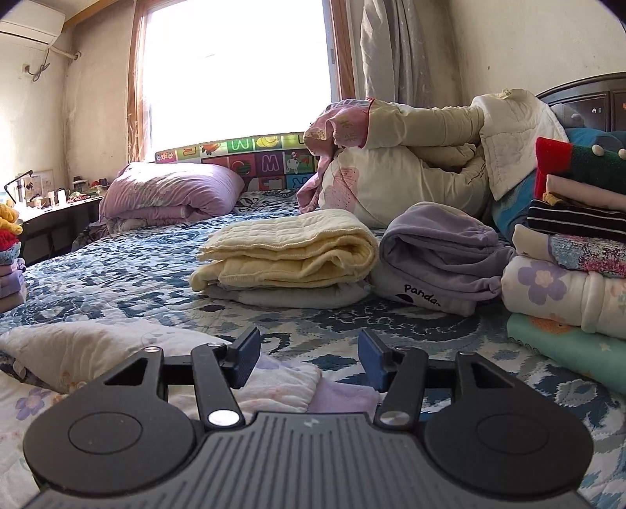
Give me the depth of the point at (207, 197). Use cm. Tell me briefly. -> The depth of the point at (207, 197) is 115.7 cm.
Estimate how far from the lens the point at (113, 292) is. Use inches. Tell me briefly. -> In camera coordinates, the point at (113, 292) has a depth of 16.5 in.
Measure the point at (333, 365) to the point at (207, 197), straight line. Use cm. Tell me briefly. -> The estimated distance from the point at (207, 197) to the point at (333, 365) is 108.3 cm.
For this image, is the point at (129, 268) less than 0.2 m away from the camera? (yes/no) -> no
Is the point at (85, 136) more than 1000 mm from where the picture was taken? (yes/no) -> yes
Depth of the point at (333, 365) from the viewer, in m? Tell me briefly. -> Seen from the camera, the point at (333, 365) lies at a depth of 0.248 m.
